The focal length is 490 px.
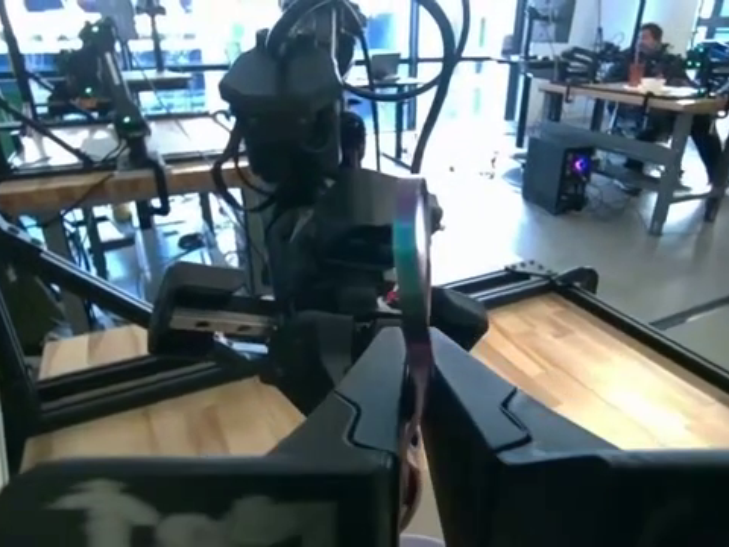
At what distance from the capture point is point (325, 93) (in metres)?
0.258

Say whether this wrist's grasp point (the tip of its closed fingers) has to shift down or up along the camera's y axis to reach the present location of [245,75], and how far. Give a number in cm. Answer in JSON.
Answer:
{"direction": "up", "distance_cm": 12.2}

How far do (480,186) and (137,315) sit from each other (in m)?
3.907

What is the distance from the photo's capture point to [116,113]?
4.956ft

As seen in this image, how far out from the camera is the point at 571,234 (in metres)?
3.169

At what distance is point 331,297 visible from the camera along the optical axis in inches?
10.12

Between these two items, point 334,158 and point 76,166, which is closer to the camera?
point 334,158

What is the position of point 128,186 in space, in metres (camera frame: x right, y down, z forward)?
(-0.658, -0.244, 1.382)

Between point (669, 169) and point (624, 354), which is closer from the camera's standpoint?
point (624, 354)

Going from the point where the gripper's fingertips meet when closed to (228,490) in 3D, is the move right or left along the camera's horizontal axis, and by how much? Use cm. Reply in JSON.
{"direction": "left", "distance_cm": 2.2}

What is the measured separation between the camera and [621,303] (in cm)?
239.4

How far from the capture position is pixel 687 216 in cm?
344.5

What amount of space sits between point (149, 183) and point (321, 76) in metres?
1.283

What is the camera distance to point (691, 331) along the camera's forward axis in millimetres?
2156

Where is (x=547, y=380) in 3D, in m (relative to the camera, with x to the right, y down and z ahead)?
(0.219, 0.128, 0.587)

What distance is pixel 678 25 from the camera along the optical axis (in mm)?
3633

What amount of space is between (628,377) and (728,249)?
3000 mm

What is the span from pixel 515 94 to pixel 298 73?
4.917 m

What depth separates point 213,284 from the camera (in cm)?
22.1

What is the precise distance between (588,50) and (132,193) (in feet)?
11.683

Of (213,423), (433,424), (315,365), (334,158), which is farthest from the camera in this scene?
(213,423)

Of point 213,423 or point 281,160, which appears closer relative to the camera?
point 281,160

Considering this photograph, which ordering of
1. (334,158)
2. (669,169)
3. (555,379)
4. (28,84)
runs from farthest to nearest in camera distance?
(669,169)
(28,84)
(555,379)
(334,158)

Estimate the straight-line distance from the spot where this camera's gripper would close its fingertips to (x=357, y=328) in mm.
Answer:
148

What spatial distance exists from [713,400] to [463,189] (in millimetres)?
3635

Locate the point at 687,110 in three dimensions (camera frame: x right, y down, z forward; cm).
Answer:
(184.5, -93.3, 275.7)

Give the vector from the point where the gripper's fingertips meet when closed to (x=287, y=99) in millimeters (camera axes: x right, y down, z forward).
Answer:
(-51, -105, 140)
